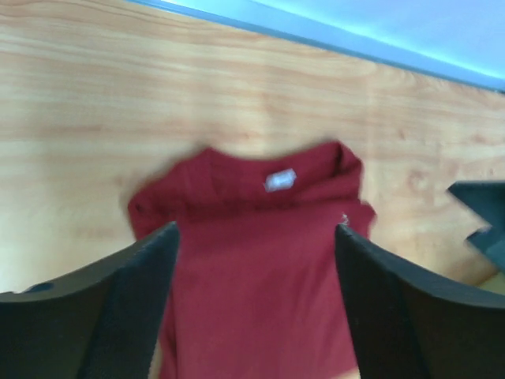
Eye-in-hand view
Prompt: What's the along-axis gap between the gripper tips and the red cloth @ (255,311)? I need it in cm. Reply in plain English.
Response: Around 1.5 cm to go.

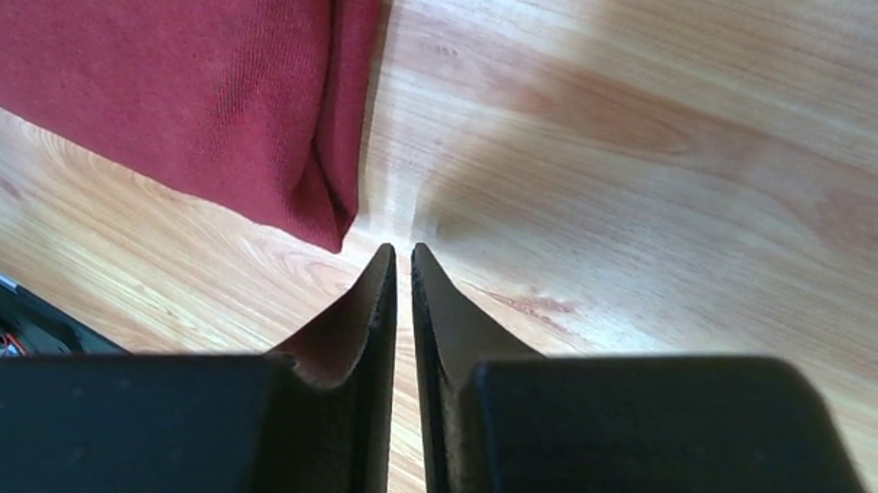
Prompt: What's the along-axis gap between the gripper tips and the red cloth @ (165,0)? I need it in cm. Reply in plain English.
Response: Around 2.3 cm to go.

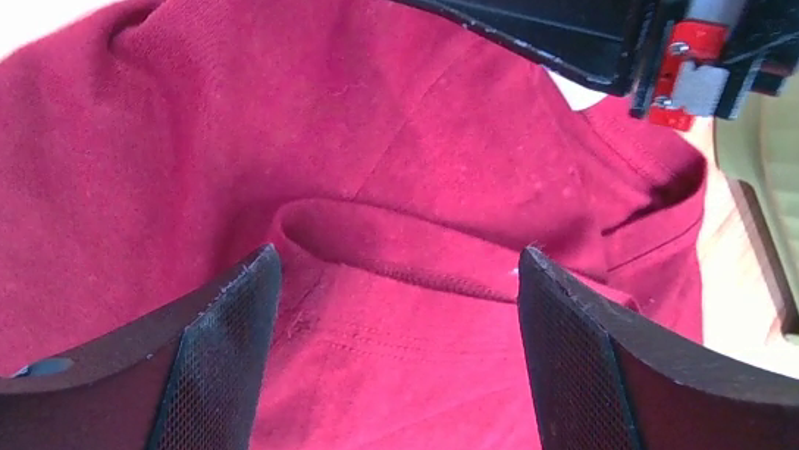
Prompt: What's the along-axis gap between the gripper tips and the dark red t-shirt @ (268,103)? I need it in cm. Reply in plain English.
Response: Around 4.8 cm to go.

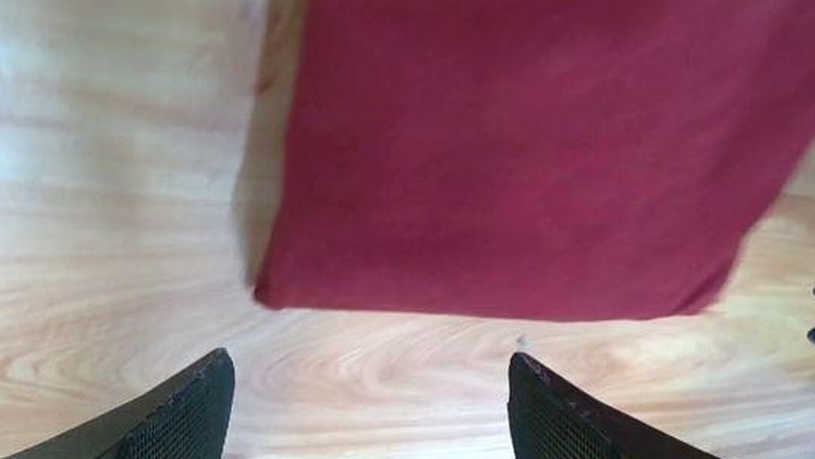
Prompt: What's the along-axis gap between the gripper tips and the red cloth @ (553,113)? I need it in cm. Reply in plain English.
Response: Around 7.8 cm to go.

